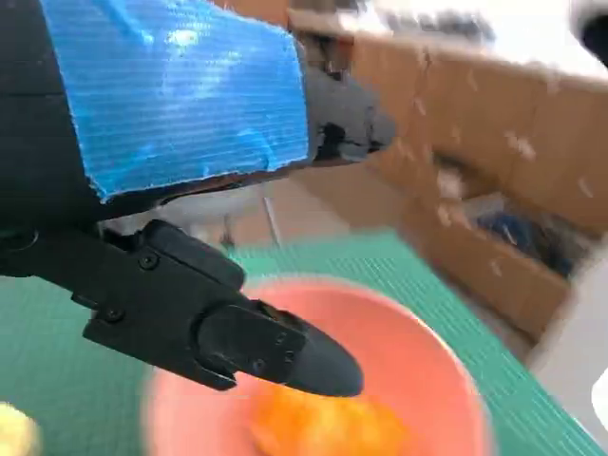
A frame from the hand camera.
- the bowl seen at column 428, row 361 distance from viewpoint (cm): 26.0
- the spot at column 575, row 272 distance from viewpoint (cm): 119.0
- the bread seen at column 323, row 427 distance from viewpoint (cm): 24.7
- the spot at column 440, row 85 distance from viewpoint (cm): 171.7
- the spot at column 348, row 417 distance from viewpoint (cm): 25.6
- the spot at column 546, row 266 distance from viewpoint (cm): 121.1
